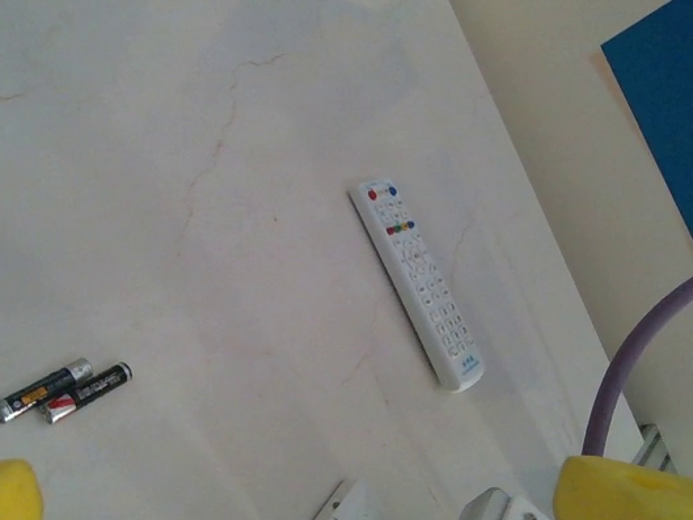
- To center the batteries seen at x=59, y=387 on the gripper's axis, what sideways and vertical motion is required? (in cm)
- 10.2 centimetres to the left, 6.3 centimetres down
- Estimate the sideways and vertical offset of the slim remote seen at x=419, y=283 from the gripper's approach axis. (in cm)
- 10.0 centimetres to the right, 9.8 centimetres down
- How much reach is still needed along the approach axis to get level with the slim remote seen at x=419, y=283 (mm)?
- 301 millimetres
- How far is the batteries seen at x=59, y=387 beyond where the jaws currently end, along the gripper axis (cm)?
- 11.5 centimetres
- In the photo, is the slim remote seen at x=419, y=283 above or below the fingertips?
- above
